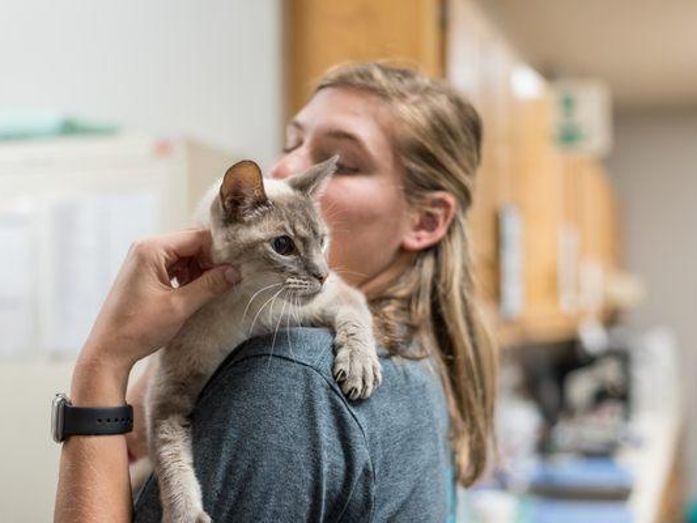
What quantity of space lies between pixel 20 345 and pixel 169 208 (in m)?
0.34

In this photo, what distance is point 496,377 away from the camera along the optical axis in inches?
51.9

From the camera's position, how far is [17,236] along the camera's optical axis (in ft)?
4.75

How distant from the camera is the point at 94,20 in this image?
133 centimetres

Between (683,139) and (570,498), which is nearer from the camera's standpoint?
(570,498)

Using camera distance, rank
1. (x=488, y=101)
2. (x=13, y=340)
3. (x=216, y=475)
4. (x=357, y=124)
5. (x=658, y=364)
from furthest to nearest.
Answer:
1. (x=658, y=364)
2. (x=488, y=101)
3. (x=13, y=340)
4. (x=357, y=124)
5. (x=216, y=475)

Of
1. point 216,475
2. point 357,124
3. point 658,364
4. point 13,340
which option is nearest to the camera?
point 216,475

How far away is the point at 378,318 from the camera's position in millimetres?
1062

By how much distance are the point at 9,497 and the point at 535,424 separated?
2892 mm

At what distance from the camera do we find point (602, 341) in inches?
198

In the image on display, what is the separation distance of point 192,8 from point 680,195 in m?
5.44

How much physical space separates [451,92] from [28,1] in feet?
1.87

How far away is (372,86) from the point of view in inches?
44.1

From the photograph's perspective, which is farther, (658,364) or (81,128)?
(658,364)

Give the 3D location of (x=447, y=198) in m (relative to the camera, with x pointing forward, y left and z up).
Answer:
(1.17, -0.13, 0.09)

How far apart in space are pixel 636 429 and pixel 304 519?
11.9 ft

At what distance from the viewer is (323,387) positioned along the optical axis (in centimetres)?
83

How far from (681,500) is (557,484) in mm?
2978

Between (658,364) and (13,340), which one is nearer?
(13,340)

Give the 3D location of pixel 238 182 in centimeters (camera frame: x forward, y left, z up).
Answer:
(86, 11, 8)

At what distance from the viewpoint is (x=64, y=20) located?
1195 millimetres

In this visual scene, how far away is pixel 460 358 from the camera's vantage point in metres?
1.17

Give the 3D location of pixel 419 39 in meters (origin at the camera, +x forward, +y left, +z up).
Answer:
(1.79, -0.15, 0.46)
